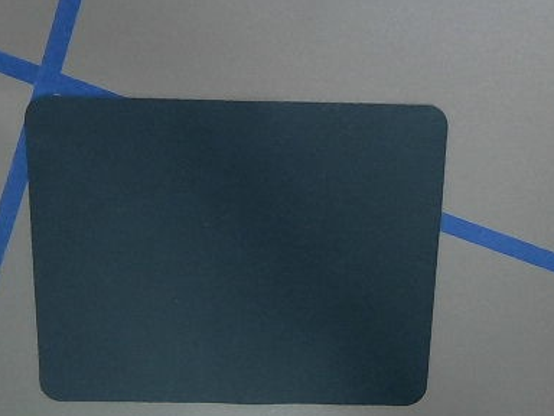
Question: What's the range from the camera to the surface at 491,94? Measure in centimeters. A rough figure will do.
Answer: about 33 cm

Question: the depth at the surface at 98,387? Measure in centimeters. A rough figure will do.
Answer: about 36 cm

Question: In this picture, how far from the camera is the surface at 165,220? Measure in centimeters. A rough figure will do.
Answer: about 34 cm

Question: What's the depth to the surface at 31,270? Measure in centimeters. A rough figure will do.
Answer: about 35 cm

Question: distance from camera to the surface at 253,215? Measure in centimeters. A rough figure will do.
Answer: about 34 cm

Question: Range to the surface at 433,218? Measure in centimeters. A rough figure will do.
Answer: about 35 cm

